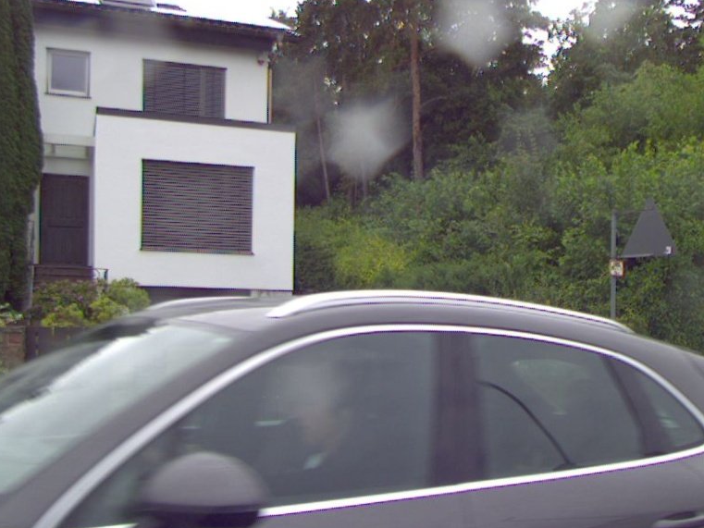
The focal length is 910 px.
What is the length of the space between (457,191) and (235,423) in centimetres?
2129

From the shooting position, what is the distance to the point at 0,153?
18.1 metres

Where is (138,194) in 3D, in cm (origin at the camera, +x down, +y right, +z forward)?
(-132, -431, 1892)

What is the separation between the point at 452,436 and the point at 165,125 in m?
16.9

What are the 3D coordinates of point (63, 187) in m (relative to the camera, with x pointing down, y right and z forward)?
(-1.64, -6.57, 21.40)

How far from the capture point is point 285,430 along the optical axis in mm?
3833

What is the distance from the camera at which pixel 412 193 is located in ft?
85.8

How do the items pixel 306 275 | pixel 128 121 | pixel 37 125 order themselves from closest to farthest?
1. pixel 128 121
2. pixel 37 125
3. pixel 306 275

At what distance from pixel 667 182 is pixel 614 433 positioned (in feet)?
43.2

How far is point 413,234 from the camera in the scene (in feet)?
67.9

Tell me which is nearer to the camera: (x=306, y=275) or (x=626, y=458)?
(x=626, y=458)

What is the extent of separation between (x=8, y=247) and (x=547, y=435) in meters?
17.4

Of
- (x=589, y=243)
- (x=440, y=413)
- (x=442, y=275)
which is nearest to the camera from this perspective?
(x=440, y=413)

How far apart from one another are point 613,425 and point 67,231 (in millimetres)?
20047

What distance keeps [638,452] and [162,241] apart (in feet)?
54.3

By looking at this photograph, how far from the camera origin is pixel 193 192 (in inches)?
758

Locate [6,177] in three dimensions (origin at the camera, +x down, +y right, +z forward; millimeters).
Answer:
(-1587, -6708, 18287)

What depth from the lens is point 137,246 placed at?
18775 millimetres

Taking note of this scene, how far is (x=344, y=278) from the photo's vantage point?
2102cm

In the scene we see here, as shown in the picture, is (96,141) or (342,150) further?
(342,150)

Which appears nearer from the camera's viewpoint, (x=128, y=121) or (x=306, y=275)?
(x=128, y=121)

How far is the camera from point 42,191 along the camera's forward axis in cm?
2123

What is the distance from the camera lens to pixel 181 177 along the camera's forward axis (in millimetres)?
19178
